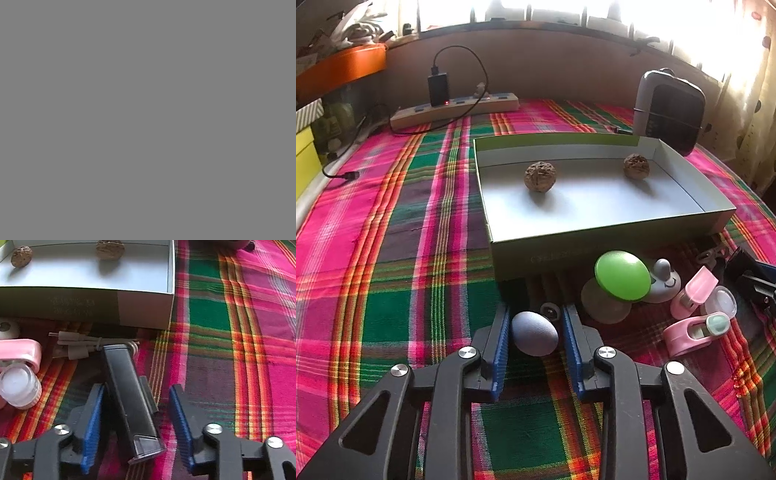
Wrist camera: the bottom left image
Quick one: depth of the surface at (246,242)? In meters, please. roughly 0.223 m
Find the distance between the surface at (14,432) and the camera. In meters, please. roughly 0.110 m
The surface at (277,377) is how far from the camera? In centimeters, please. roughly 14.0 cm
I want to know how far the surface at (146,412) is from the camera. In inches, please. roughly 4.0 in
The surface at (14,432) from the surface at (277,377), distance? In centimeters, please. roughly 19.1 cm
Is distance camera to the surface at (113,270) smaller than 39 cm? yes
